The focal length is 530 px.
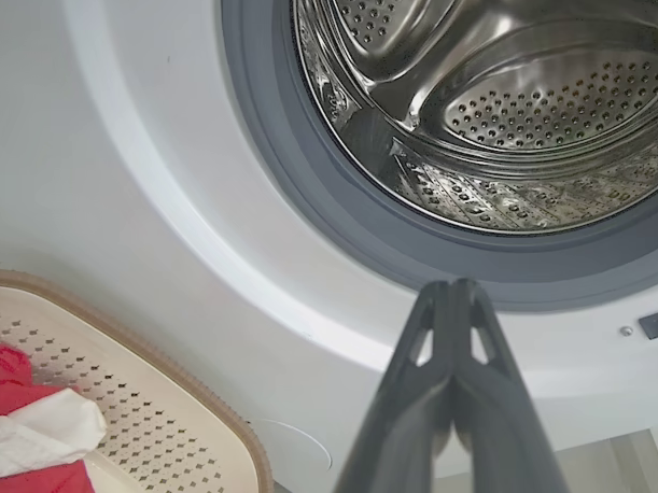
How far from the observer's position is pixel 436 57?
678mm

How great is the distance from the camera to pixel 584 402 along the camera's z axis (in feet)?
1.28

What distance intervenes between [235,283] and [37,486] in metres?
0.20

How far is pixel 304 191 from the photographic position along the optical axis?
0.38 meters

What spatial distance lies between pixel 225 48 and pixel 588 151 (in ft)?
1.78

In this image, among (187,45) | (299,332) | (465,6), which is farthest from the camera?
(465,6)

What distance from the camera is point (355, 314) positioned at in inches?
17.09

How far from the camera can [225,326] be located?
458 millimetres

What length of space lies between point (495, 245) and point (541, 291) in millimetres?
65

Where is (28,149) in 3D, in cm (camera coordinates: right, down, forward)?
(-19.4, -6.4, 40.5)

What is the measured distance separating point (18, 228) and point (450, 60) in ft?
1.62

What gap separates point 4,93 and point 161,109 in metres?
0.09

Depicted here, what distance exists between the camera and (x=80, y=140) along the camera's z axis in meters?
0.39

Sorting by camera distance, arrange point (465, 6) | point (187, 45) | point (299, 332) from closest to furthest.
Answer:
point (187, 45) → point (299, 332) → point (465, 6)

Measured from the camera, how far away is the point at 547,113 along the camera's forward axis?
0.68 m

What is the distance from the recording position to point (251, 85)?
34.3cm

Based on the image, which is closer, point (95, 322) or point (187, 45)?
point (187, 45)

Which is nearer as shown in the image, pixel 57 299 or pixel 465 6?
pixel 57 299

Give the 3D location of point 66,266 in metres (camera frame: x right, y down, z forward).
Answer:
(-0.200, 0.017, 0.471)

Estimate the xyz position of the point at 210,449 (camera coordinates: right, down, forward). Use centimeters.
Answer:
(-10.0, 17.7, 49.0)

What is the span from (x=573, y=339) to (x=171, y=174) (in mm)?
317

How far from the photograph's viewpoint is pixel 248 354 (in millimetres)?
474

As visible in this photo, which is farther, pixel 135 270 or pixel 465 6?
pixel 465 6
